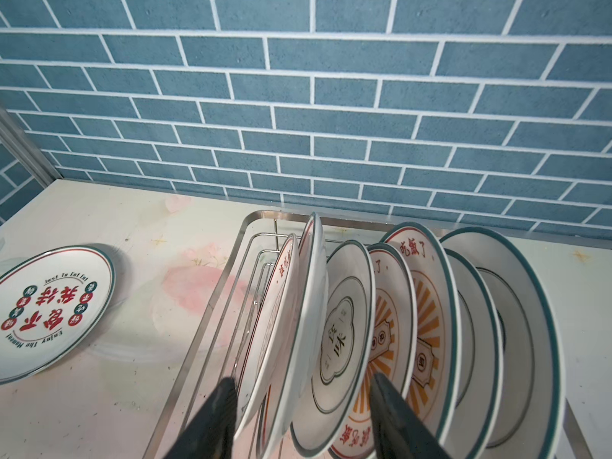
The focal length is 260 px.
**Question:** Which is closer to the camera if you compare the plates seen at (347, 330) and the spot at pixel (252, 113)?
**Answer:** the plates seen at (347, 330)

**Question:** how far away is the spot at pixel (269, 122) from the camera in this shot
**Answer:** around 42.8 centimetres

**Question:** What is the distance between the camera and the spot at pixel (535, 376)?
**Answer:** around 15.1 centimetres

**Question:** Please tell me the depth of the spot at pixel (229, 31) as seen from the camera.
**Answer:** around 34.9 centimetres

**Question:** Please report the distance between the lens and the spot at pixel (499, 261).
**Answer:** around 19.4 centimetres

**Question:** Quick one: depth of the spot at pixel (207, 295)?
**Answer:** around 38.8 centimetres

